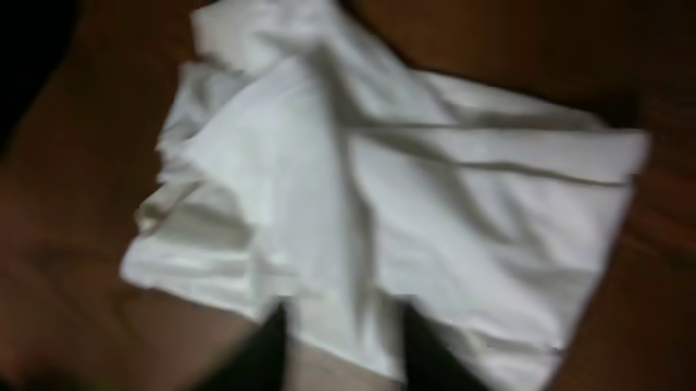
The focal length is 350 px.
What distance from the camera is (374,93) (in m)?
0.25

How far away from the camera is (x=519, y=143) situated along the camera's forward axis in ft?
0.76

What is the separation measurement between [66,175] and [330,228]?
0.25 metres

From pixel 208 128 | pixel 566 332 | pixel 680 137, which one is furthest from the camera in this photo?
pixel 208 128

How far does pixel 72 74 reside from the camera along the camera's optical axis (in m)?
0.30

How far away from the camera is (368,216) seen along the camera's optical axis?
25.9 cm

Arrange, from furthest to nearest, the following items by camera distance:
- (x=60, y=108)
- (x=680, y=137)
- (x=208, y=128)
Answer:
(x=60, y=108) > (x=208, y=128) > (x=680, y=137)

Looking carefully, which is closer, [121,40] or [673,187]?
[673,187]

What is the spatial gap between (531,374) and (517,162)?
0.15m

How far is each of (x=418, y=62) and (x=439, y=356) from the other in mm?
216

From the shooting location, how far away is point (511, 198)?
9.31 inches

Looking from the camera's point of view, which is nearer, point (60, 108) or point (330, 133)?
point (330, 133)

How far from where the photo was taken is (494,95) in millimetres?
232

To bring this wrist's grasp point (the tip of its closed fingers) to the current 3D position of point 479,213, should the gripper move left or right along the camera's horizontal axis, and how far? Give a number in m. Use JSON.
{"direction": "right", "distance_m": 0.093}

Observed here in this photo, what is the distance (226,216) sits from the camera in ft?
0.92

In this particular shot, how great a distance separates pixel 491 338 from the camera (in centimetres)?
25.0

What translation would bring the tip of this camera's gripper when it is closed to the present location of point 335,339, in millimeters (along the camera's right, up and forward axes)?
(-7, -80, 182)

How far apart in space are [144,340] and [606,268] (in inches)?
14.99

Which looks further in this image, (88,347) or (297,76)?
(88,347)

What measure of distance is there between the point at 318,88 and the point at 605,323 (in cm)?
25.2

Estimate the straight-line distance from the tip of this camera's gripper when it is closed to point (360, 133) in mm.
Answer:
177

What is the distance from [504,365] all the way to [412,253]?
0.339ft

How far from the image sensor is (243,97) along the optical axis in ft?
0.86

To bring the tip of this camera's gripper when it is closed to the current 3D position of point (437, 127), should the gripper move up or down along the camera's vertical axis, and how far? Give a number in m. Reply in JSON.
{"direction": "up", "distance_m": 0.080}

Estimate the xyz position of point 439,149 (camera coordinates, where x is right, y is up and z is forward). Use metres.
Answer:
(0.065, 0.031, 0.243)

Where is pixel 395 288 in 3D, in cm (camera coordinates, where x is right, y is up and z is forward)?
(3.7, -7.0, 26.0)

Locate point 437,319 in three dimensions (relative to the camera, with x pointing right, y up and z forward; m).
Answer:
(0.068, -0.092, 0.256)
